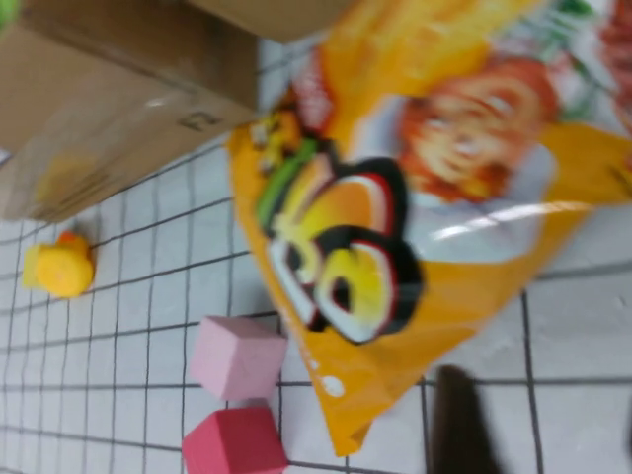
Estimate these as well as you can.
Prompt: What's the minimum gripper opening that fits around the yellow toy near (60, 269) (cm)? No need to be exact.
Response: About 6 centimetres.

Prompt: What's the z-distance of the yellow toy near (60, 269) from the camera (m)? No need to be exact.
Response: About 0.49 metres.

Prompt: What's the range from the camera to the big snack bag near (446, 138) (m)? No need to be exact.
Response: About 0.16 metres.

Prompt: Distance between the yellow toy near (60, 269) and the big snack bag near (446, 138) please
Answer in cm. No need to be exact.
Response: About 41 centimetres.

